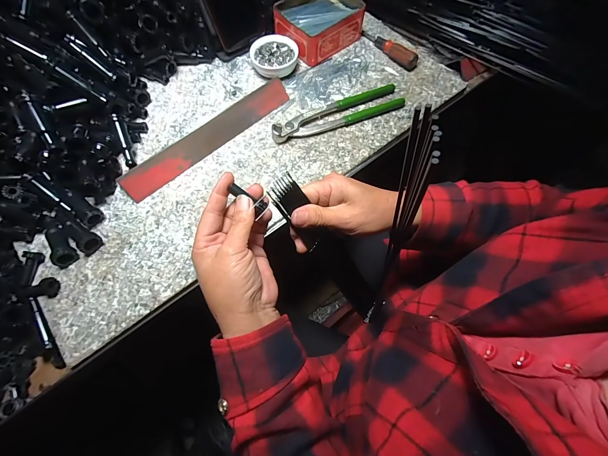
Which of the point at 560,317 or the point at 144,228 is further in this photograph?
the point at 144,228

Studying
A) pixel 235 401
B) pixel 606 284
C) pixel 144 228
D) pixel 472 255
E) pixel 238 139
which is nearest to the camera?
pixel 606 284

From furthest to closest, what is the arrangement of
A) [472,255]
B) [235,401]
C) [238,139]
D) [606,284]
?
[238,139] → [472,255] → [235,401] → [606,284]

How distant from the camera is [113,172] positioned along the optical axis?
1.194 ft

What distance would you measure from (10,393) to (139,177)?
0.265 m

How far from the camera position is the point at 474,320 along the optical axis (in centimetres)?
21.8

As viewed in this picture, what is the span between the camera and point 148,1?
402 millimetres

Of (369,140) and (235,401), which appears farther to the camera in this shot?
(369,140)

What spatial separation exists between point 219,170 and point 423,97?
324 millimetres

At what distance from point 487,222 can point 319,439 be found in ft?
0.905

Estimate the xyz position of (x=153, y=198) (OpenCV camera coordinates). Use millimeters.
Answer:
(-194, -39, 369)

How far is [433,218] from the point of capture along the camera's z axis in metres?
0.302

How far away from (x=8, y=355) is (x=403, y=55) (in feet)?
2.092

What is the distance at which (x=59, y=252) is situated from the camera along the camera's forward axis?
12.52 inches

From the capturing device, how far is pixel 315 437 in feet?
0.761

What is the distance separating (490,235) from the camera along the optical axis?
12.57 inches

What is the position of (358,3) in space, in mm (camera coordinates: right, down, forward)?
(87, -361, 461)

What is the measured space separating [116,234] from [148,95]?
21.8 centimetres

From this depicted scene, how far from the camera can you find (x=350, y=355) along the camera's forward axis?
379 mm

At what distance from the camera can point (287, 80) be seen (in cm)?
45.0

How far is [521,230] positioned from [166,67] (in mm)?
505

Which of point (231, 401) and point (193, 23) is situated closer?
point (231, 401)

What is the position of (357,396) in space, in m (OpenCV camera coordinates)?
(0.059, 0.185, 0.316)
